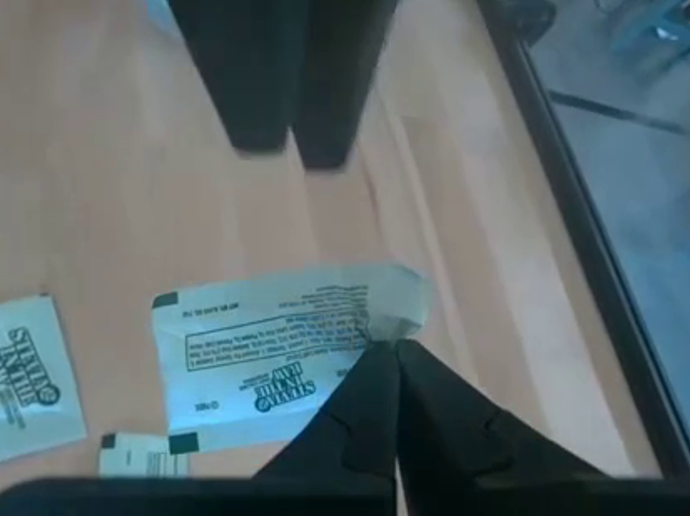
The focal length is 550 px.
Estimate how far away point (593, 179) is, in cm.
216.5
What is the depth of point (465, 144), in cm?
42.1
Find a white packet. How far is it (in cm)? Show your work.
Location: (20, 376)
Edge pixels: (6, 303), (36, 451)
Size in pixels = √((36 - 6)² + (451 - 303)²) = 151 px
Actual size ≈ 6.0 cm
Distance = focal length × actual size / size in pixels = 550 × 6.0 / 151 = 21.9 cm
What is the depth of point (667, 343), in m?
1.961
